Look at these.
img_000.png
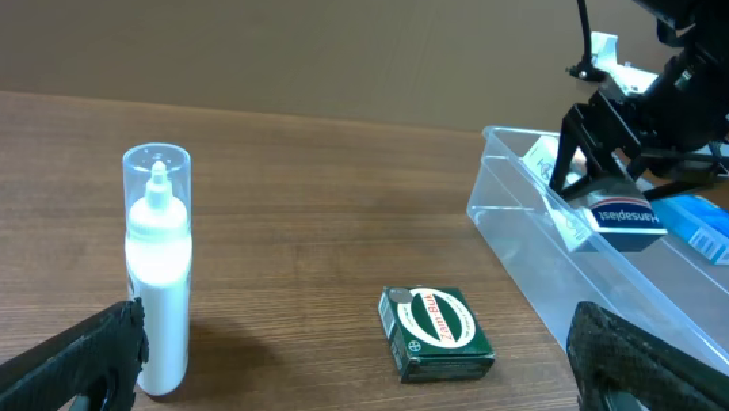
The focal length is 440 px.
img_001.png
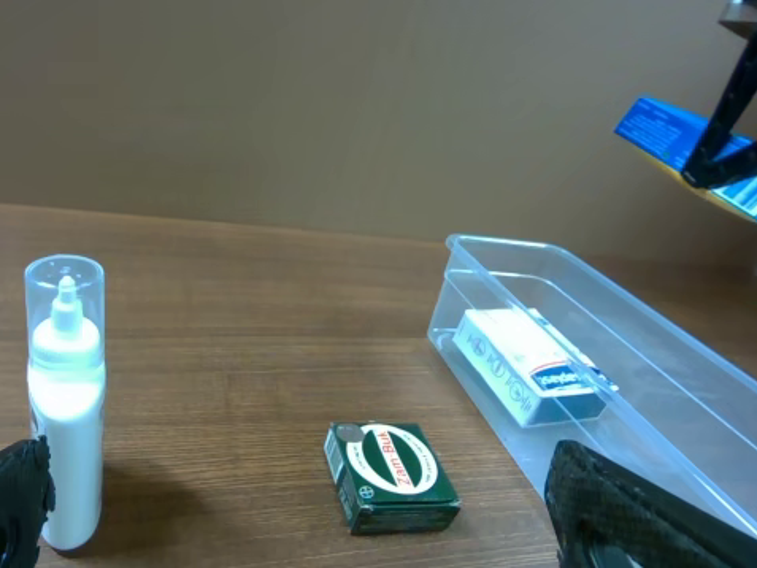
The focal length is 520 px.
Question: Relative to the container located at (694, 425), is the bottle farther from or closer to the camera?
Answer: closer

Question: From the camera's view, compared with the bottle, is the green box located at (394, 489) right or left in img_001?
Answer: right

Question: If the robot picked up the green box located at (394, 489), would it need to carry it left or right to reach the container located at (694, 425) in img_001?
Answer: right

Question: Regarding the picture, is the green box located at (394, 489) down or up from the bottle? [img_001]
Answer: down

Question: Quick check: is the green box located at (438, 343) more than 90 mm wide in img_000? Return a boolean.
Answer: false

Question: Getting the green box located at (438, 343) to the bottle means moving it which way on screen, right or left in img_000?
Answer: left

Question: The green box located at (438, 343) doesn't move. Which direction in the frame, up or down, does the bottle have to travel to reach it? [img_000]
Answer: down

